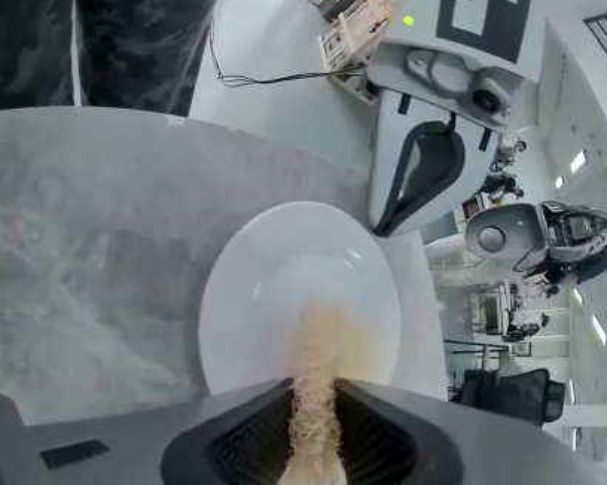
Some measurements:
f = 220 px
> closer one? point (472, 270) / point (115, 220)
[A] point (115, 220)
[B] point (472, 270)
[A] point (115, 220)
> In this picture, how far from the camera is point (414, 110)?
[A] 0.038 metres
[B] 0.069 metres
[C] 0.221 metres
[D] 0.123 metres
[D] 0.123 metres
> distance from camera to point (165, 267)?
[A] 0.050 metres
[B] 0.095 metres
[B] 0.095 metres
